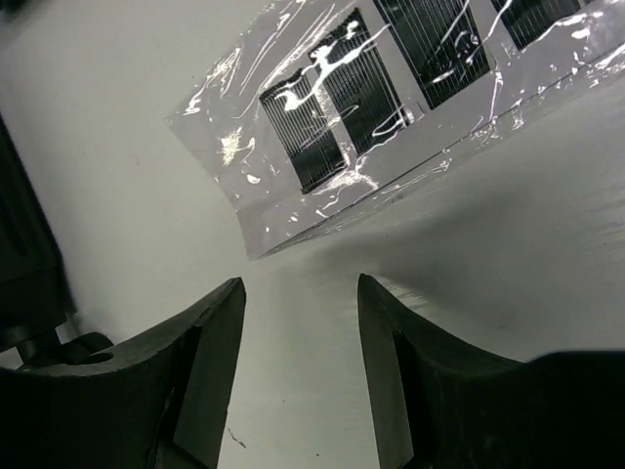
[request] Can you tell if pixel x=364, y=292 is more than 11 inches away from the camera?
[reply] No.
[request] Guess how far pixel x=501, y=155 is from the lens. Tell me briefly.
[reply] Along the camera's viewing axis, pixel x=501, y=155 is 4.9 inches out.
[request] Tell me if pixel x=285, y=173 is farther away than pixel x=570, y=224.
[reply] Yes.
[request] From the camera, how far is pixel x=315, y=278? Tell me briefly.
[reply] Along the camera's viewing axis, pixel x=315, y=278 is 6.9 inches out.
[request] Guess how far pixel x=354, y=354 is from the lens. Tell me briefly.
[reply] The estimated depth of pixel x=354, y=354 from the camera is 6.9 inches.
[request] What's the range from the camera to pixel x=205, y=329? Tell me briefly.
[reply] Pixel x=205, y=329 has a depth from the camera of 3.8 inches.
[request] Could you work out the distance between pixel x=501, y=155 and pixel x=364, y=292? Tell me briefly.
[reply] The distance separating pixel x=501, y=155 and pixel x=364, y=292 is roughly 2.5 inches.
